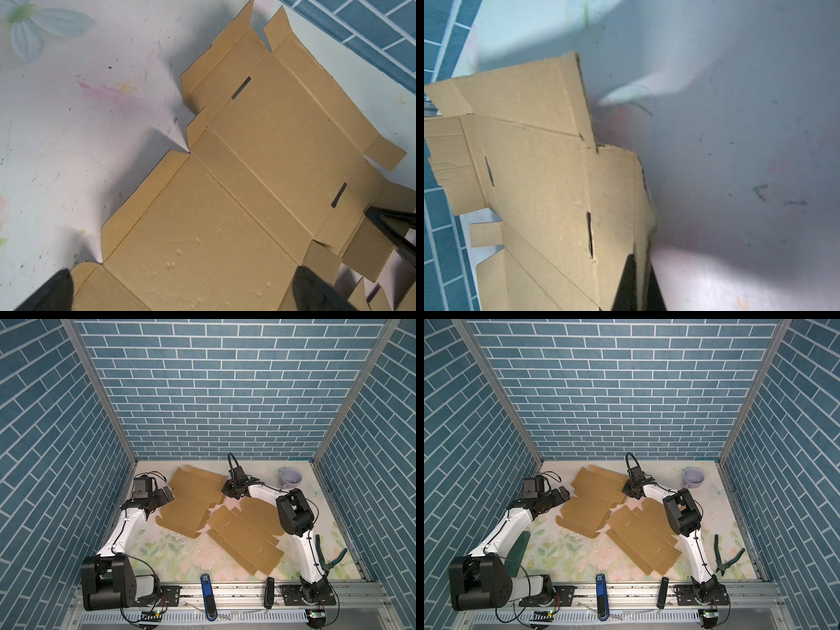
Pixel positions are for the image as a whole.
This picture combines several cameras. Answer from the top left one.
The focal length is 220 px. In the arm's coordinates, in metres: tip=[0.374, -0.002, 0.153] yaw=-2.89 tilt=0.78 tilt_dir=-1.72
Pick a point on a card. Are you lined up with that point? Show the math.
Card: at (215, 223)
Spot straight below the gripper: (127, 236)
Error right in the image ≈ 0.099 m
Error up in the image ≈ 0.009 m
Image right, in the arm's axes = (cos(yaw), sin(yaw)) = (cos(-2.89), sin(-2.89)) = (-0.969, -0.249)
Image up, in the arm's axes = (-sin(yaw), cos(yaw)) = (0.249, -0.969)
Move = error right * image right + error up * image up = 0.099 * (-0.969, -0.249) + 0.009 * (0.249, -0.969) = (-0.094, -0.033) m
Goal = tip + move = (0.374, -0.002) + (-0.094, -0.033) = (0.280, -0.035) m
Distance to move = sqrt((-0.094)^2 + (-0.033)^2) = 0.100 m
Lined up (within 0.02 m)? 0.100 >= 0.02, so no
